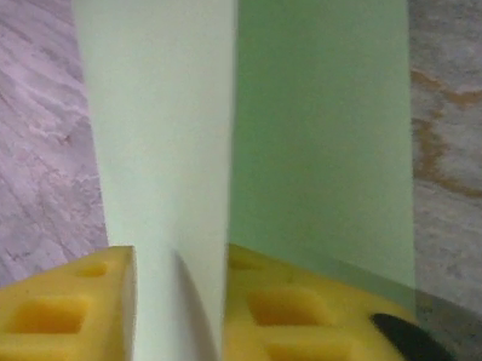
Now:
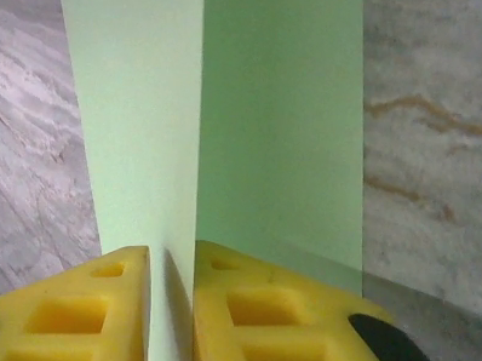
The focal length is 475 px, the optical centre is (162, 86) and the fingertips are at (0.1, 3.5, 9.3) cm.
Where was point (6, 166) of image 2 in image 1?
[7, 147]
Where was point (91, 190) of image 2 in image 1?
[99, 178]
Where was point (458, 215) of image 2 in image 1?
out of view
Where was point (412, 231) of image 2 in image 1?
out of view
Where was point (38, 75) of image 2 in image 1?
[46, 51]
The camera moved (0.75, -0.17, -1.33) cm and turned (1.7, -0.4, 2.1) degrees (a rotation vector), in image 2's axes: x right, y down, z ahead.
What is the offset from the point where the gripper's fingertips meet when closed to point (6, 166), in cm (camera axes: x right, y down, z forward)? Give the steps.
Match in image 1: (7, 147)
Lens distortion: small
With the camera's turn undone = (7, 147) rotated by (-1.7, 0.4, -2.1) degrees = (13, 167)
Parallax in x = 13 - 6 = 7 px, too small to triangulate
Estimated depth ≈ 24.7 cm
Right of the camera = (x - centre x) · depth / focal length = (6 - 162) · 24.7 / 475 = -8.1 cm
Down from the camera = (y - centre y) · depth / focal length = (166 - 86) · 24.7 / 475 = 4.2 cm
From the fingertips = (right, down, depth) - fingertips = (-8.1, 4.2, 24.7) - (0.1, 3.5, 9.3) = (-8.2, 0.7, 15.4) cm
Between the fingers? no
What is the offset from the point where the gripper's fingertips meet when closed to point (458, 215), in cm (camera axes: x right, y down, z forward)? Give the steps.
Match in image 1: out of view, so can't triangulate
Estimated depth ≈ 7.5 cm
Right of the camera = (x - centre x) · depth / focal length = (458 - 162) · 7.5 / 475 = 4.7 cm
Down from the camera = (y - centre y) · depth / focal length = (215 - 86) · 7.5 / 475 = 2.0 cm
From the fingertips = (right, down, depth) - fingertips = (4.7, 2.0, 7.5) - (0.1, 3.5, 9.3) = (4.6, -1.5, -1.8) cm
Between the fingers? no
